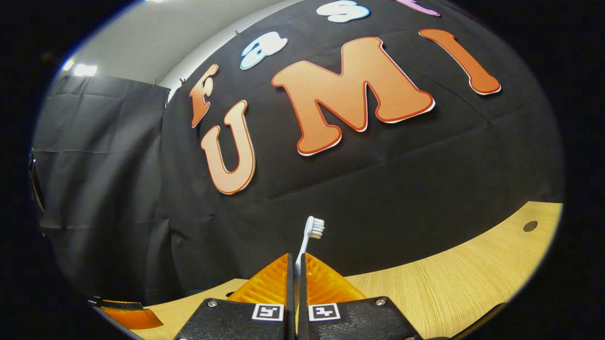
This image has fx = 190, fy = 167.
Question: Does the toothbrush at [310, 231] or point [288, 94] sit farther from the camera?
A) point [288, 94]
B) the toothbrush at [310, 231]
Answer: A) point [288, 94]

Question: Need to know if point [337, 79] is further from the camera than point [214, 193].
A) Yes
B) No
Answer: B) No

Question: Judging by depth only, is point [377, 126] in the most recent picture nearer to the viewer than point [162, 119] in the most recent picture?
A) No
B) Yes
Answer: B) Yes

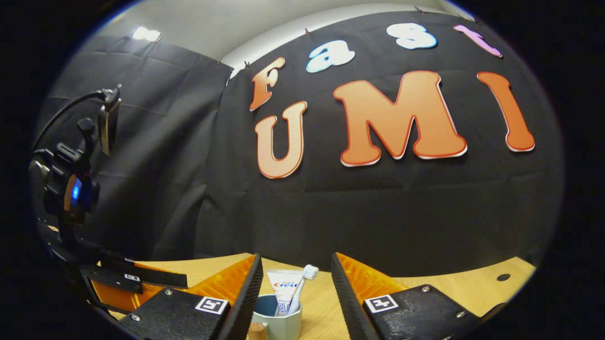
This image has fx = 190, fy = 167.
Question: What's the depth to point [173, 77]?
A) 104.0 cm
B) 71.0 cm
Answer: B) 71.0 cm

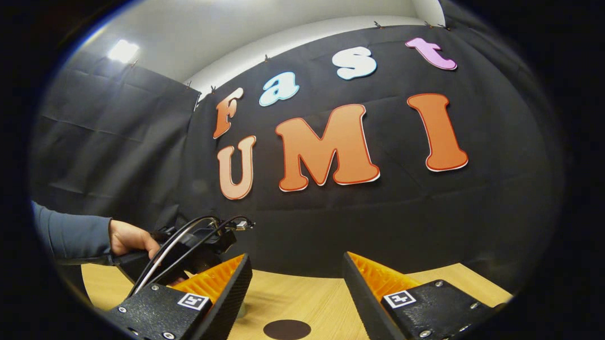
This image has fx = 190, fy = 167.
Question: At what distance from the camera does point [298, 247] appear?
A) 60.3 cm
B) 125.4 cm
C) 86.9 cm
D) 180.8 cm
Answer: A) 60.3 cm

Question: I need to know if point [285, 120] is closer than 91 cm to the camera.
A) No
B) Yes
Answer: B) Yes

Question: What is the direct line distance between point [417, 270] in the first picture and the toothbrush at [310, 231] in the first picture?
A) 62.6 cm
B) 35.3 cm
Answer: B) 35.3 cm

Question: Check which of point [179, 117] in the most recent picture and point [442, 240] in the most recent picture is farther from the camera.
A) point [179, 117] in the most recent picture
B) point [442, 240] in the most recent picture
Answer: A) point [179, 117] in the most recent picture

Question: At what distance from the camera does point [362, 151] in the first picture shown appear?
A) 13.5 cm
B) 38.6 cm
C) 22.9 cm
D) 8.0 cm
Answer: B) 38.6 cm

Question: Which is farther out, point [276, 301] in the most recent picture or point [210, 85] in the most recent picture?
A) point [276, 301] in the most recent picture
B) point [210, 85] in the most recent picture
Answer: B) point [210, 85] in the most recent picture

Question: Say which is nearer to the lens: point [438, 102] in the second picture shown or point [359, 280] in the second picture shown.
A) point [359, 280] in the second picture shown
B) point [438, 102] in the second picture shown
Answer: A) point [359, 280] in the second picture shown

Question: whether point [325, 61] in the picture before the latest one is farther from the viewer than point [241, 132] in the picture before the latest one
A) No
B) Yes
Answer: A) No

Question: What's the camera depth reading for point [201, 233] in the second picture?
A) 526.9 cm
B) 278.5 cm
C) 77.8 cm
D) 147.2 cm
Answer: C) 77.8 cm

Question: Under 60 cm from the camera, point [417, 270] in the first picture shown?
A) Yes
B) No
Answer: A) Yes

